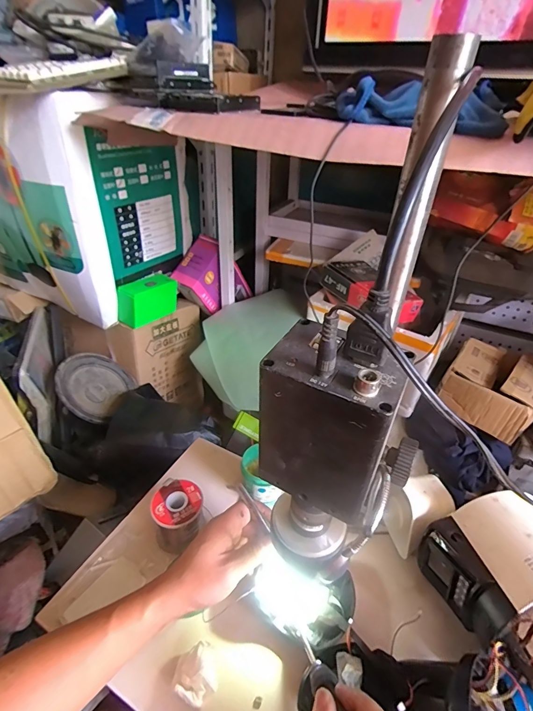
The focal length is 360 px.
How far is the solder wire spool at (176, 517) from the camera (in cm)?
46.5
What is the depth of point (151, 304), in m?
0.953
